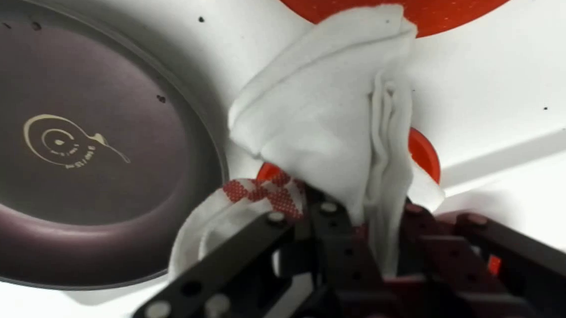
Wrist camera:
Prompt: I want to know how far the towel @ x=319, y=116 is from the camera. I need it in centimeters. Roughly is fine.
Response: 14 centimeters.

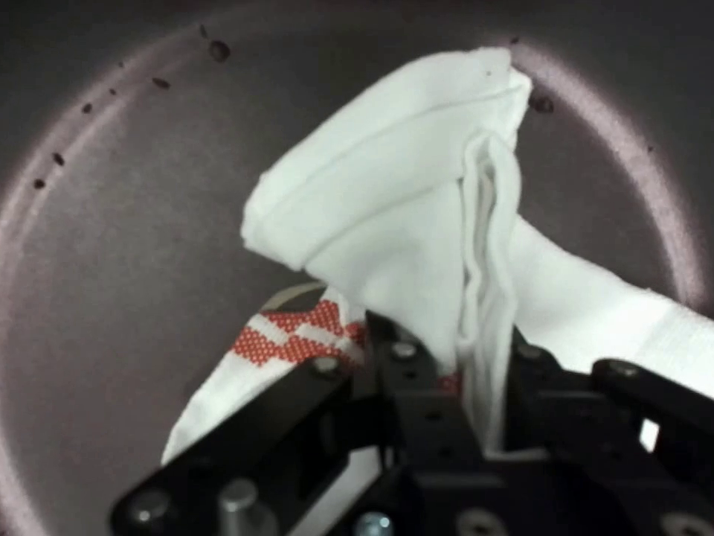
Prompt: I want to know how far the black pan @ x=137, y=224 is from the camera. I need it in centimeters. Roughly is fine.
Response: 18 centimeters.

